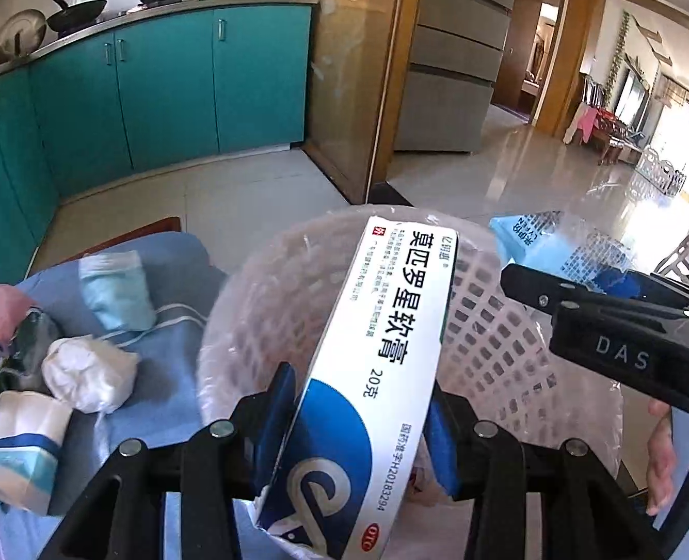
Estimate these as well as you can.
Please determine whether the spot at x=571, y=123 is closer to the camera than the spot at x=171, y=289. Return a boolean.
False

Range to the spot at x=161, y=439?
15.2 centimeters

Please tell me the depth of the spot at x=576, y=367 as seen from the camera.
19.6 centimeters

Give the depth of the spot at x=213, y=67 relative to the camera.
104.3 centimeters

Estimate, in the real 3D scene, the distance from the spot at x=171, y=289 to the spot at x=571, y=123.
439.6 centimeters

what is distance of the spot at x=146, y=204 to the camera
109.2 centimeters

How far is the spot at x=119, y=276 from me, looking through this camera?
18.9 centimeters

